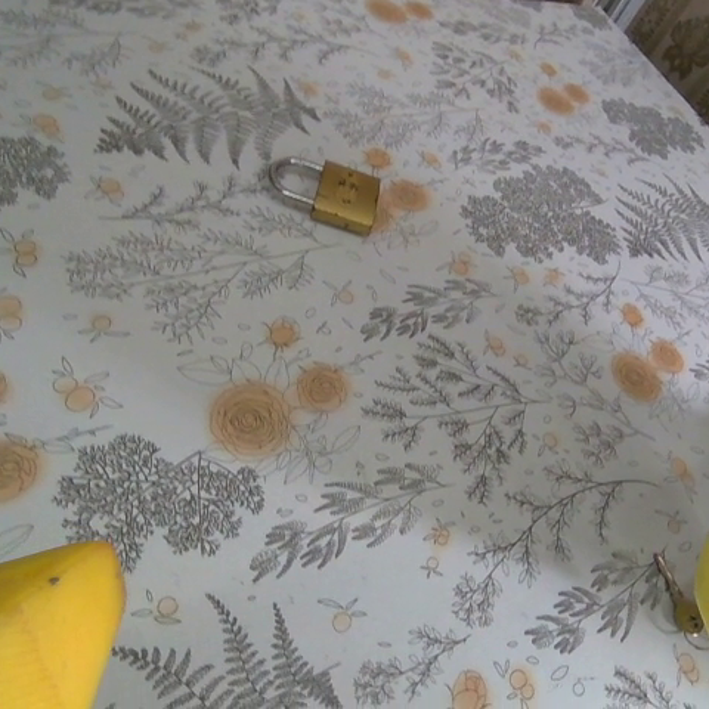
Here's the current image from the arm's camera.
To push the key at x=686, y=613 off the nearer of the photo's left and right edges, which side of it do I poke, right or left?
Left
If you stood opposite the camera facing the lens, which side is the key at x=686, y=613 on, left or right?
Left
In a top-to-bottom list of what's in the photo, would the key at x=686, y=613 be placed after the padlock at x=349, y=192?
Yes
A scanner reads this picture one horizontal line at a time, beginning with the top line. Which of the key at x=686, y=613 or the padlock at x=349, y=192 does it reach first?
The padlock
